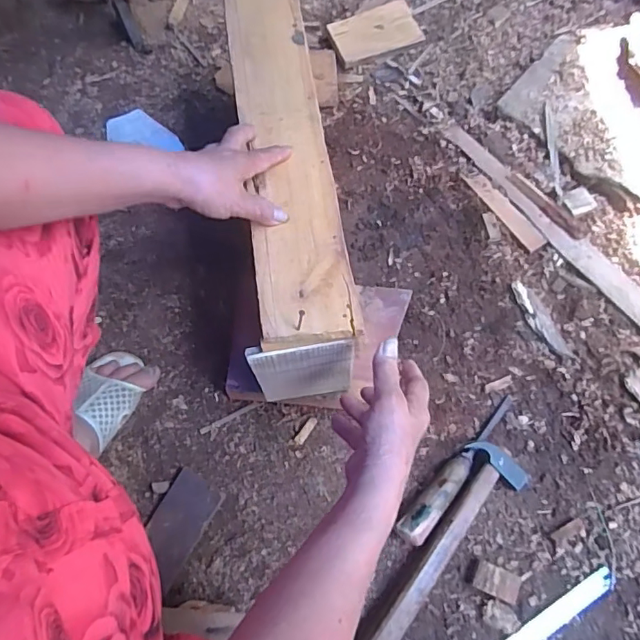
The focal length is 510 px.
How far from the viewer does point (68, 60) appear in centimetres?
88.3

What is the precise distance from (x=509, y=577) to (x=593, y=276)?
0.420 meters

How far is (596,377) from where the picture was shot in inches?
26.15

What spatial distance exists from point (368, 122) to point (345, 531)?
2.231ft

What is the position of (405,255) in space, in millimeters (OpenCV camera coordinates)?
(122, -91, 743)

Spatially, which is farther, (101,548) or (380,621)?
(380,621)

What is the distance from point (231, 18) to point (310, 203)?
31.5 cm

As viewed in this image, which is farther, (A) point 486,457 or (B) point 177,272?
(B) point 177,272

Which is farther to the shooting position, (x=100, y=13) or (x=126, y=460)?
(x=100, y=13)

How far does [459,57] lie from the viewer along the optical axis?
0.905m

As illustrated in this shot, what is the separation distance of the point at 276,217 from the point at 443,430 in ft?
1.119

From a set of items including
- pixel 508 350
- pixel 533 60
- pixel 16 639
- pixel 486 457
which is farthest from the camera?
pixel 533 60

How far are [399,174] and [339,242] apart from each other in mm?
355

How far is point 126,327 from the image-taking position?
2.233ft

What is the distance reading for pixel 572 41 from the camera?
2.782 ft

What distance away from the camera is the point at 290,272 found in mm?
472

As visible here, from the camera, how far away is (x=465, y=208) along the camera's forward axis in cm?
76.9

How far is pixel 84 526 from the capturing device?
0.900ft

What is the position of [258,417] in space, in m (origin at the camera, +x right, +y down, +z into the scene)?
(-0.079, 0.125, 0.636)

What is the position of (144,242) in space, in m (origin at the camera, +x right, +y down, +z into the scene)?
(-0.254, -0.110, 0.734)

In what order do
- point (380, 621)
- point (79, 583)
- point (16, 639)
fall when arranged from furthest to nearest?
point (380, 621) → point (79, 583) → point (16, 639)

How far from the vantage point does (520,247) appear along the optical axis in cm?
74.8

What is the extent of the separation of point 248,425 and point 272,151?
1.070 feet
